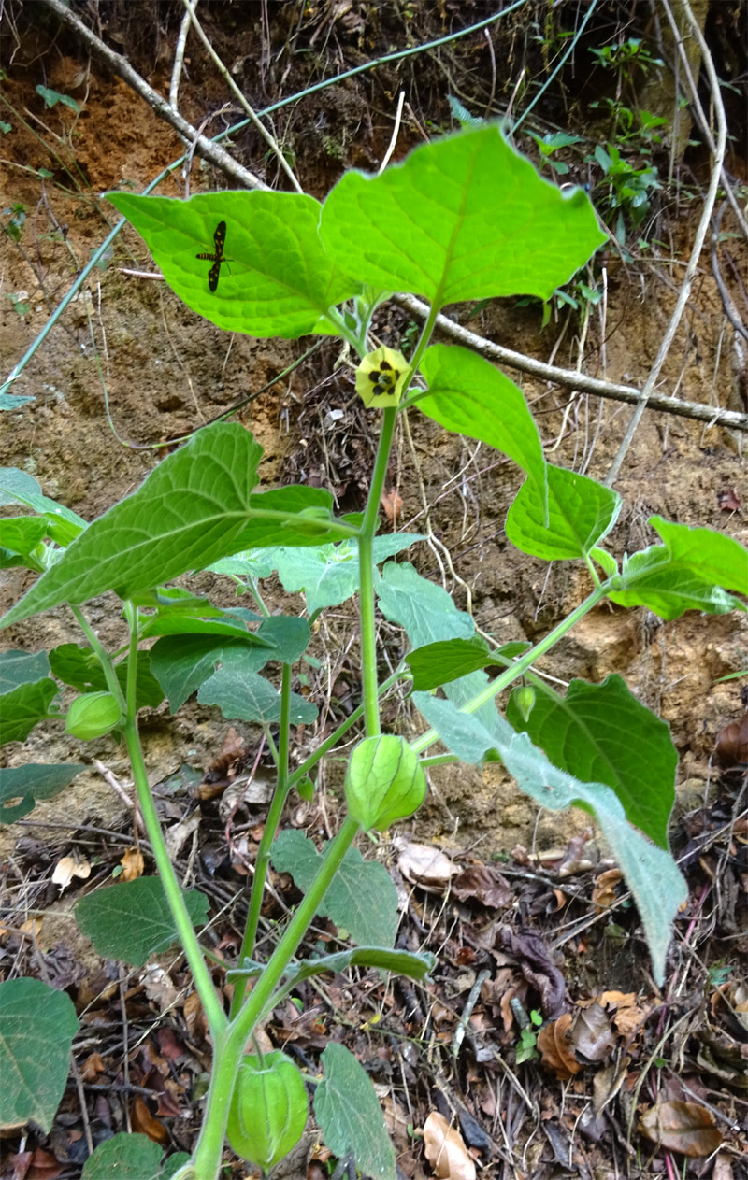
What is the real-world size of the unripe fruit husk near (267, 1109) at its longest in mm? Roughly 35mm.
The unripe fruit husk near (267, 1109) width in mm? Roughly 23mm.
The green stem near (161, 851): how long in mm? Roughly 137mm.
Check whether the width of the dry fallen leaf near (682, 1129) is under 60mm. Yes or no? Yes.
